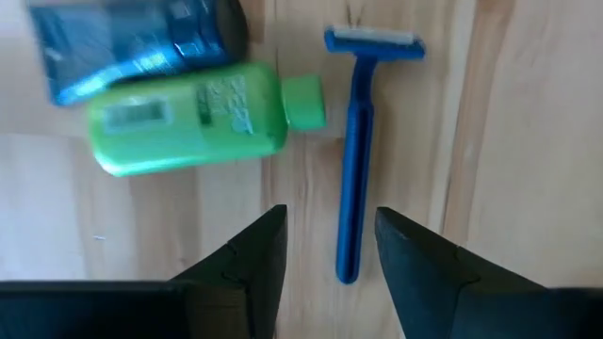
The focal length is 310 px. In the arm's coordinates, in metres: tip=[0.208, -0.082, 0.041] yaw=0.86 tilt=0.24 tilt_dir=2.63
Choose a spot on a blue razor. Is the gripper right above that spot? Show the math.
Blue razor: pixel (353, 152)
Spot straight below the gripper: (328, 203)
Error right in the picture ~ 0.010 m
Error up in the picture ~ 0.025 m
Picture right, in the arm's axes = (cos(yaw), sin(yaw)) = (cos(0.86), sin(0.86)) = (0.652, 0.758)
Picture up, in the arm's axes = (-sin(yaw), cos(yaw)) = (-0.758, 0.652)
Move = error right * picture right + error up * picture up = 0.010 * (0.652, 0.758) + 0.025 * (-0.758, 0.652) = (-0.012, 0.024) m
New position = tip + move = (0.208, -0.082) + (-0.012, 0.024) = (0.196, -0.058) m
Distance to move = sqrt((-0.012)**2 + 0.024**2) = 0.027 m
Lined up (within 0.02 m)? 0.027 >= 0.02, so no
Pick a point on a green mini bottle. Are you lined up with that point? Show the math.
Green mini bottle: pixel (203, 117)
Spot straight below the gripper: (328, 203)
Error right in the picture ~ -0.049 m
Error up in the picture ~ 0.040 m
Picture right, in the arm's axes = (cos(yaw), sin(yaw)) = (cos(0.86), sin(0.86)) = (0.652, 0.758)
Picture up, in the arm's axes = (-sin(yaw), cos(yaw)) = (-0.758, 0.652)
Move = error right * picture right + error up * picture up = -0.049 * (0.652, 0.758) + 0.040 * (-0.758, 0.652) = (-0.062, -0.011) m
New position = tip + move = (0.208, -0.082) + (-0.062, -0.011) = (0.146, -0.093) m
Distance to move = sqrt((-0.062)**2 + (-0.011)**2) = 0.063 m
Lined up (within 0.02 m)? 0.063 >= 0.02, so no
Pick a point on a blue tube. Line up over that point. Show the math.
Blue tube: pixel (133, 42)
Spot straight below the gripper: (328, 203)
Error right in the picture ~ -0.075 m
Error up in the picture ~ 0.067 m
Picture right, in the arm's axes = (cos(yaw), sin(yaw)) = (cos(0.86), sin(0.86)) = (0.652, 0.758)
Picture up, in the arm's axes = (-sin(yaw), cos(yaw)) = (-0.758, 0.652)
Move = error right * picture right + error up * picture up = -0.075 * (0.652, 0.758) + 0.067 * (-0.758, 0.652) = (-0.100, -0.013) m
New position = tip + move = (0.208, -0.082) + (-0.100, -0.013) = (0.108, -0.095) m
Distance to move = sqrt((-0.100)**2 + (-0.013)**2) = 0.101 m
Already lined up (within 0.02 m)? 0.101 >= 0.02, so no
